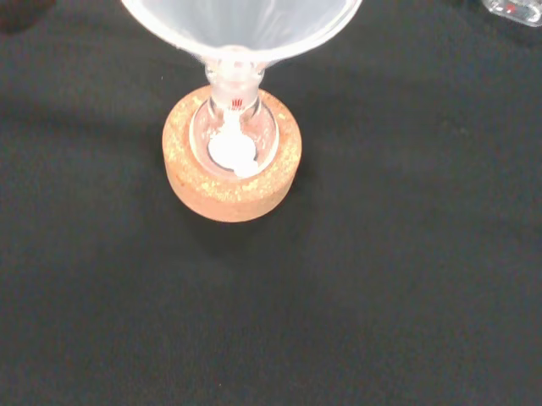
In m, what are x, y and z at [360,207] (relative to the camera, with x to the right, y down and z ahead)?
(0.054, 0.002, 0.322)

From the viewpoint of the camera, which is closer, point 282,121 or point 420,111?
point 282,121

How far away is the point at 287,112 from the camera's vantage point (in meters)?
0.307

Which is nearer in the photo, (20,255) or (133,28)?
(20,255)

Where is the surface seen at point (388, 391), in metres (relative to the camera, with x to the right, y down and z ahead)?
(0.062, 0.101, 0.280)

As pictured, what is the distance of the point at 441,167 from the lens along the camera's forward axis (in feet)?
1.120

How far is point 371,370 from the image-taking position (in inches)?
11.14

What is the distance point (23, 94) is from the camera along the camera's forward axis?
1.052 feet

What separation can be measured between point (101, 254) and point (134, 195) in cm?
3.9

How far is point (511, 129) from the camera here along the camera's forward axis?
0.361 meters

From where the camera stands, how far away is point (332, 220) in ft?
1.034

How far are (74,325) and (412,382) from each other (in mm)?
183

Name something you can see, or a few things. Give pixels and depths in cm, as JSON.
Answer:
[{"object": "flask", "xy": [233, 144], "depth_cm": 28.6}]

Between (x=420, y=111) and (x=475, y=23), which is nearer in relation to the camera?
(x=420, y=111)

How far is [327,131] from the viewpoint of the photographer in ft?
1.117

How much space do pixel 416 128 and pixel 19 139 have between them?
25.0 cm

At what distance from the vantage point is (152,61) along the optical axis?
0.344 m

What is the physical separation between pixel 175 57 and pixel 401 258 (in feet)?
0.646
